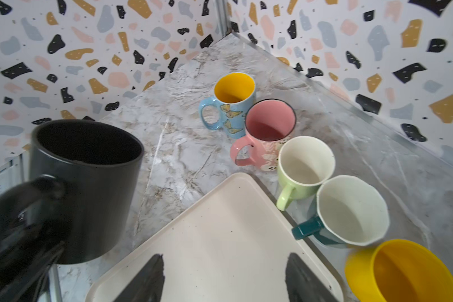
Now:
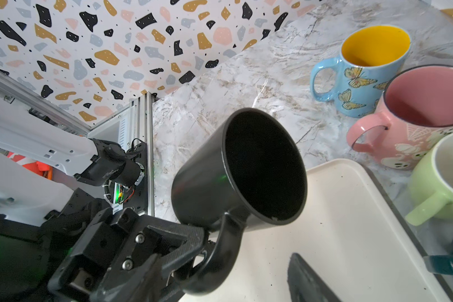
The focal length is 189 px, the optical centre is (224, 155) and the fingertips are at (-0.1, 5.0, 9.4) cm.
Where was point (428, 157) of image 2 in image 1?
[278, 160]
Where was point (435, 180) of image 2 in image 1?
[283, 175]
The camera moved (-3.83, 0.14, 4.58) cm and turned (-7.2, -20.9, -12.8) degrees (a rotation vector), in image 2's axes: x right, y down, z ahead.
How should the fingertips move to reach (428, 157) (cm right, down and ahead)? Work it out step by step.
Match in image 1: (278, 160)
Lens distortion: small
Without the rotation = (278, 160) rotated by (7.2, 20.9, 12.8) degrees = (365, 158)
Parallax in x = 365 - 428 = -63 px
Pixels from centre = 365 - 224 = 141 px
Depth = (focal length * move right - pixels from centre * move ahead) / parallax = (189 * (-3.83) - 141 * 4.58) / (-63) = (-723.87 - 645.78) / (-63) = -1369.65 / (-63) = 21.7 cm
Right of the camera: about 23.5 cm
Down from the camera: about 0.1 cm
Offset = (right, down, depth) - fingertips = (23.5, 0.1, 21.7) - (-0.1, 5.0, 9.4) = (23.6, -4.9, 12.3) cm
Between the fingers? no
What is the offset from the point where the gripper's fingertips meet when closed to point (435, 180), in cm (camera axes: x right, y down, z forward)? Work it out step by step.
Match in image 1: (283, 175)
Lens distortion: small
Without the rotation = (283, 175) rotated by (7.2, 20.9, 12.8) degrees = (366, 177)
Parallax in x = 366 - 435 = -69 px
Pixels from centre = 366 - 224 = 142 px
Depth = (focal length * move right - pixels from centre * move ahead) / parallax = (189 * (-3.83) - 142 * 4.58) / (-69) = (-723.87 - 650.36) / (-69) = -1374.23 / (-69) = 19.9 cm
Right of the camera: about 22.3 cm
Down from the camera: about 2.4 cm
Offset = (right, down, depth) - fingertips = (22.3, 2.4, 19.9) - (-0.1, 5.0, 9.4) = (22.4, -2.6, 10.5) cm
Between the fingers? no
